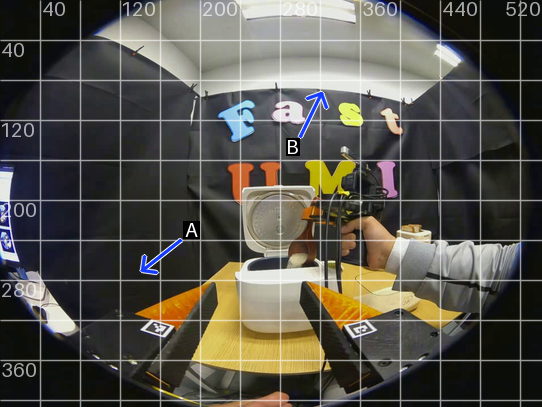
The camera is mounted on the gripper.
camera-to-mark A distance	0.693 m.
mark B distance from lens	1.121 m.
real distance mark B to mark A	1.768 m.
